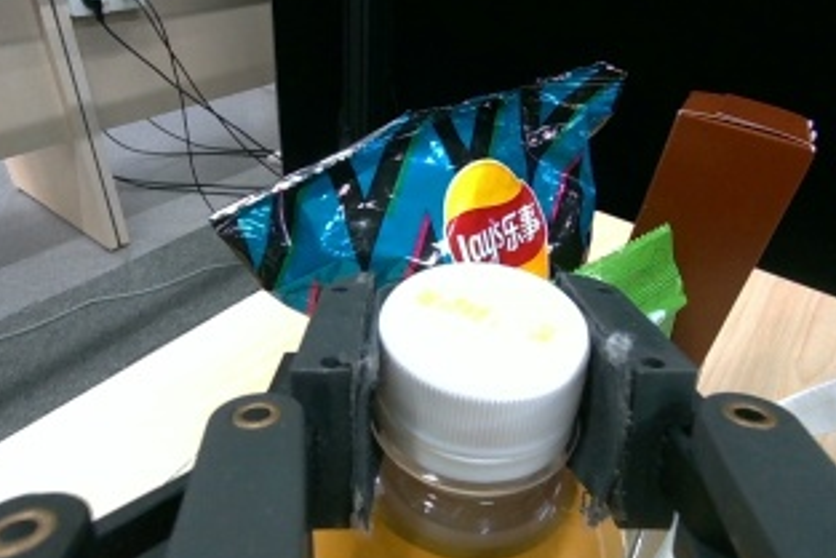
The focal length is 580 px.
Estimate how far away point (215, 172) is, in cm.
198.3
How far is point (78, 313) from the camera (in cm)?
137.1
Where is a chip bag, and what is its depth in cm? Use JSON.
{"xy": [463, 188], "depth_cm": 19.8}
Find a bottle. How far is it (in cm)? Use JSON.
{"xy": [479, 532], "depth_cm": 8.3}
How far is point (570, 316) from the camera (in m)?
0.089
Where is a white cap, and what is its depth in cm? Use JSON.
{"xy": [484, 329], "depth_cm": 8.6}
